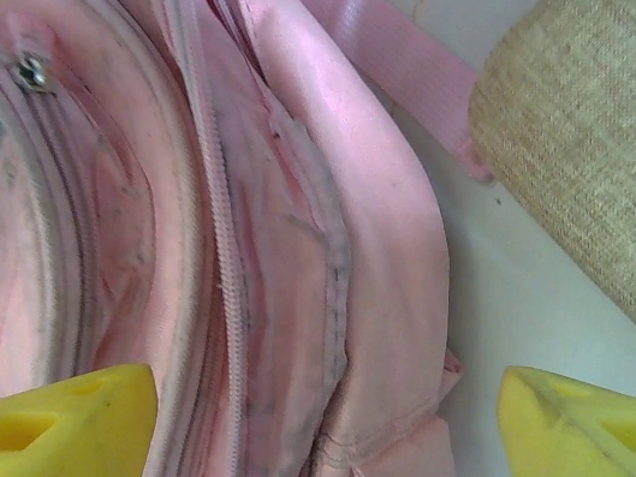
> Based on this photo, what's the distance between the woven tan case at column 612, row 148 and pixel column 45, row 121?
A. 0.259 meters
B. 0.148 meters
B
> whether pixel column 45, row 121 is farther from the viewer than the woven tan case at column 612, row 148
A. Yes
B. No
A
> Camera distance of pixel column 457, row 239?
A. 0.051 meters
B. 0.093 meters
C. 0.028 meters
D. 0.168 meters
D
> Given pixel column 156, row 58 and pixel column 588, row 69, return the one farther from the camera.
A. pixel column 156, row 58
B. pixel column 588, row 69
A
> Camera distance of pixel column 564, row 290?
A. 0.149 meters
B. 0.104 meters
A
